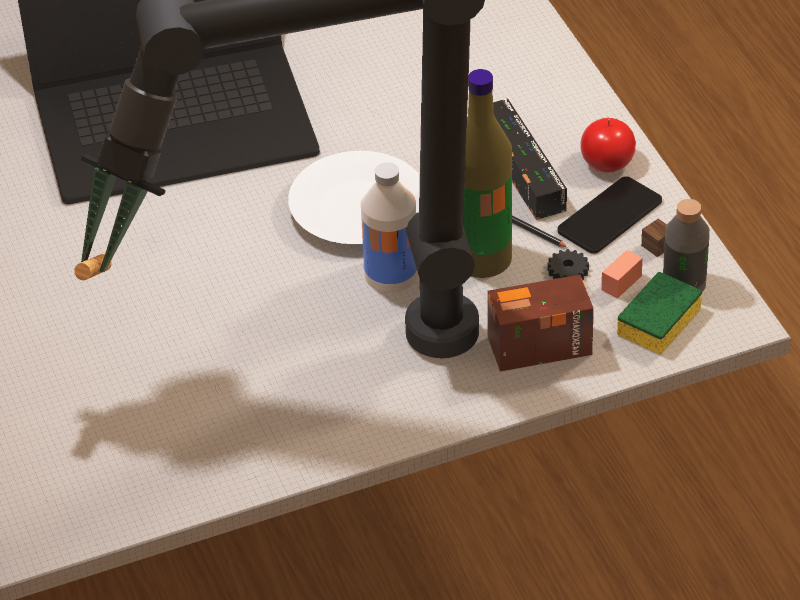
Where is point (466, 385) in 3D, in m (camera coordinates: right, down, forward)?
(0.082, 0.105, 3.350)

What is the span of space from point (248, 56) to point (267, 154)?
0.209 metres

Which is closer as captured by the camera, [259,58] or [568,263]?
[568,263]

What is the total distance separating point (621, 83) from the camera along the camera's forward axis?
4738mm

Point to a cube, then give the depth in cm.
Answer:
(654, 237), 348.6 cm

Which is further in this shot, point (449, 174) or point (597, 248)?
point (597, 248)

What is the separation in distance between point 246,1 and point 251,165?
1.923 feet

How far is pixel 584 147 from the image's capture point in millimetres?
3593

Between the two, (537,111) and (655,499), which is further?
(655,499)

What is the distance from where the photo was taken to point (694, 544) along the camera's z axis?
13.093 ft

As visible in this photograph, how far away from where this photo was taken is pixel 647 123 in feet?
15.292

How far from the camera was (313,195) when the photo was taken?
11.786ft

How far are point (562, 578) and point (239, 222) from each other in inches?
30.41

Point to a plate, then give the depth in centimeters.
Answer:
(341, 192), 360.2 centimeters

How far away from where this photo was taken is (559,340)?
10.989 ft

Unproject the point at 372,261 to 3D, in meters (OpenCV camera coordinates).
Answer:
(-0.035, -0.049, 3.443)

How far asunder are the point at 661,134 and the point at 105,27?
1.244 metres

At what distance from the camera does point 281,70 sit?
12.376 ft

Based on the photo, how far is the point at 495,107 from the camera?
12.002 feet
